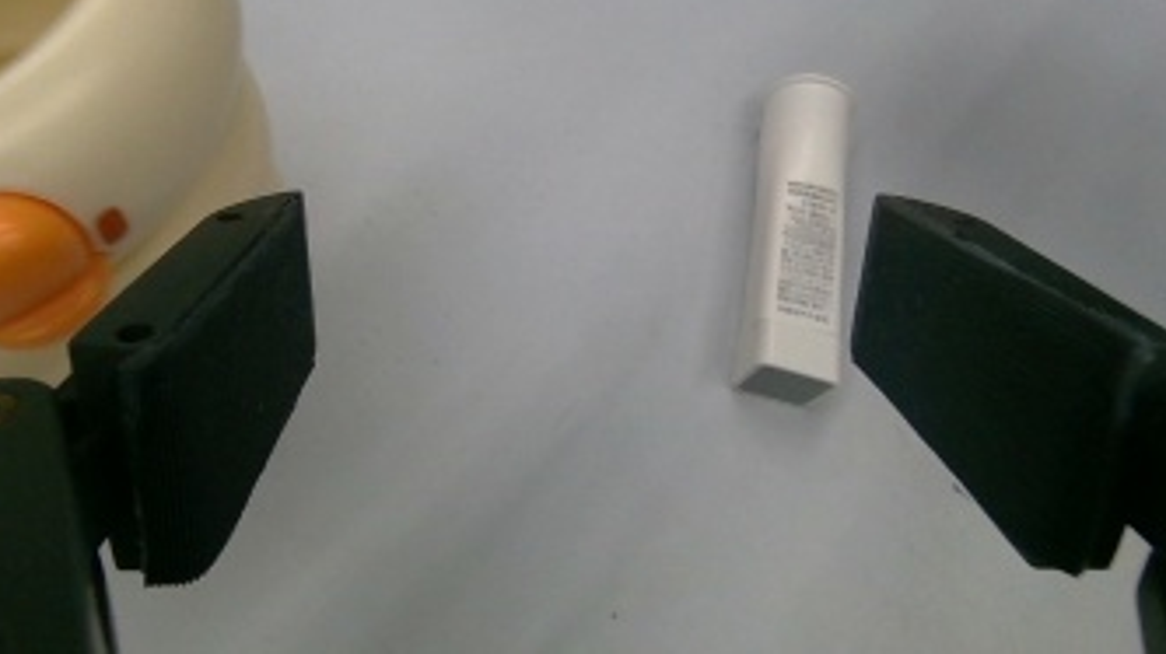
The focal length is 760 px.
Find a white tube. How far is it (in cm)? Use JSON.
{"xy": [789, 330], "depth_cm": 17.4}
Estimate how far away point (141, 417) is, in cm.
6.6
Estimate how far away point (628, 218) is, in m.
0.208
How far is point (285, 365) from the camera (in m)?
0.093
